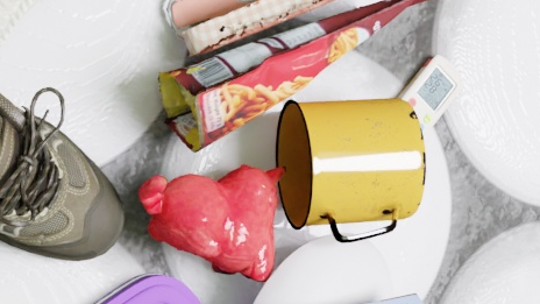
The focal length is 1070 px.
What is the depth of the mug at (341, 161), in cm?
82.6
